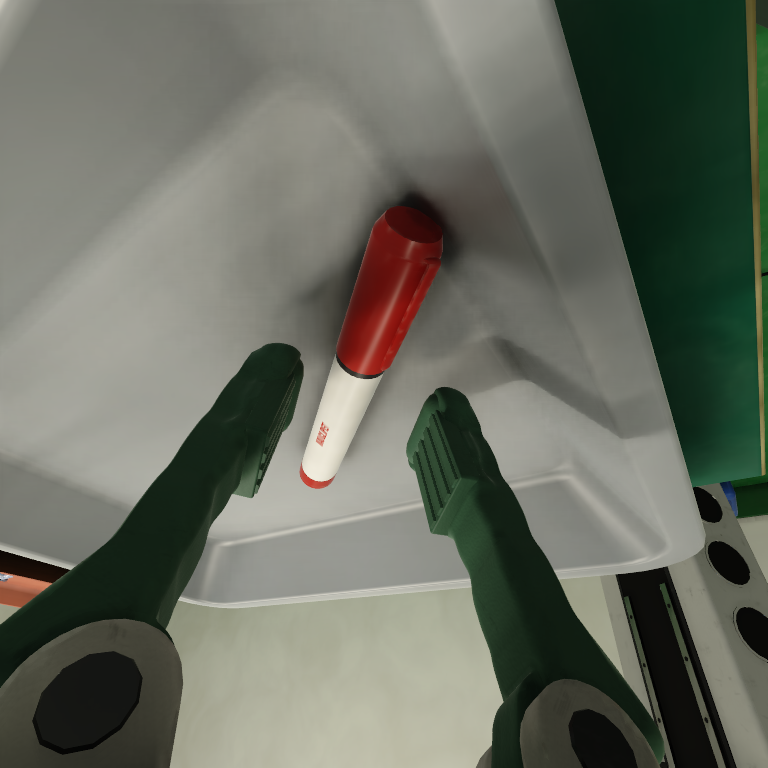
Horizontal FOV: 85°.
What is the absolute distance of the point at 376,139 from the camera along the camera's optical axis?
9.0 cm

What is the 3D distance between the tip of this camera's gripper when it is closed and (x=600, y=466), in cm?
9.7

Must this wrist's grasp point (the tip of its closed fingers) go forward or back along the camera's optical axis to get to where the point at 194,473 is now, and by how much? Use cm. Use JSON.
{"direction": "back", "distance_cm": 5.6}

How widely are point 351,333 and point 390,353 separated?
1.2cm

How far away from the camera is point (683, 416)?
166 mm

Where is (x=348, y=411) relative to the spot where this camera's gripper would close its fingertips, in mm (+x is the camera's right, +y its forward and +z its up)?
(-4, 9, -2)

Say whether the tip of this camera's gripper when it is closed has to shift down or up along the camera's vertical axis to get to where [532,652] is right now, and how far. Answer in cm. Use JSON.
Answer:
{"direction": "down", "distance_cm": 3.9}

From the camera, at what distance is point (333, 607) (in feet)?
8.07

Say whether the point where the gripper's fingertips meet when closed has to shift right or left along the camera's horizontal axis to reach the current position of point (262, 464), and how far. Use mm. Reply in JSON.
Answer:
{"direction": "left", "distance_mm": 21}

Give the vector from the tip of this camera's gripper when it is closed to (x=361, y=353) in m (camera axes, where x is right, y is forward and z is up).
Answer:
(0.002, -0.015, 0.017)

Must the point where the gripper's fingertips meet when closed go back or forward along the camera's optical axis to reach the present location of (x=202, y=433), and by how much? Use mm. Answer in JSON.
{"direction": "back", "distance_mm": 47}

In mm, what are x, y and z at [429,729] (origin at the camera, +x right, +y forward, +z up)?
(199, 1821, -1513)

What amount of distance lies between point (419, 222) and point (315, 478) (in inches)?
4.94

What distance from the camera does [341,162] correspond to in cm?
9.7

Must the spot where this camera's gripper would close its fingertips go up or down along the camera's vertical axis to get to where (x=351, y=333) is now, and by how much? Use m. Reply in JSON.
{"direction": "up", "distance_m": 0.022}

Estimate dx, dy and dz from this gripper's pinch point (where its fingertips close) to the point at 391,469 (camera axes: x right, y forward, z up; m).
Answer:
(0.012, 0.074, -0.035)

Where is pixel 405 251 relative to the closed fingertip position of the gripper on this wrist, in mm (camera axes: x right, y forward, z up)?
(13, -41, 38)

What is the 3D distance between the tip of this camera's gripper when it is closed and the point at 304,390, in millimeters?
38

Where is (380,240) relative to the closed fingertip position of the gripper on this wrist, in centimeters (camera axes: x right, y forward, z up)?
(0.8, -4.0, 4.1)

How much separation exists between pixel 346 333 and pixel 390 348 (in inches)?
0.55
